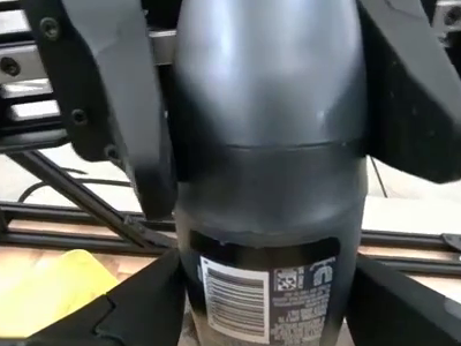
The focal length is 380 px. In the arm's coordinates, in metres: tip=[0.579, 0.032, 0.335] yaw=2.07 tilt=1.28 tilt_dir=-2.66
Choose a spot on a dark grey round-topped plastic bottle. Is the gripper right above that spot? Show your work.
Dark grey round-topped plastic bottle: at (267, 222)
Spot straight below the gripper: (263, 264)
Gap right in the picture ≈ -0.006 m
Gap up in the picture ≈ -0.021 m (as if seen from straight overhead; perspective puts the point's pixel above the landing spot)
Picture right, in the arm's axes = (cos(yaw), sin(yaw)) = (cos(2.07), sin(2.07)) = (-0.479, 0.878)
Picture up, in the arm's axes = (-sin(yaw), cos(yaw)) = (-0.878, -0.479)
Move = gap right × picture right + gap up × picture up = -0.006 × (-0.479, 0.878) + (-0.021) × (-0.878, -0.479) = (0.021, 0.005) m
New position = tip + move = (0.579, 0.032) + (0.021, 0.005) = (0.600, 0.037) m
Length of the move = √(0.021² + 0.005²) = 0.022 m
Lined up (within 0.02 m)? 0.022 ≥ 0.02, so no
